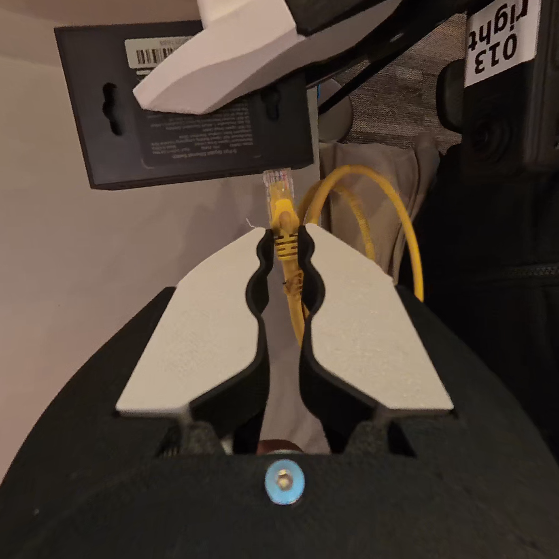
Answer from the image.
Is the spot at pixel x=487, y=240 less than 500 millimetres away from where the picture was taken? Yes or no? Yes
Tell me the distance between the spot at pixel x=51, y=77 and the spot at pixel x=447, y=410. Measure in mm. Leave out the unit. 339
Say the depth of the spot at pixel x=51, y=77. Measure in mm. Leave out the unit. 252
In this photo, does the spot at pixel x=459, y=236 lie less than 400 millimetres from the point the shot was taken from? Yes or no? Yes
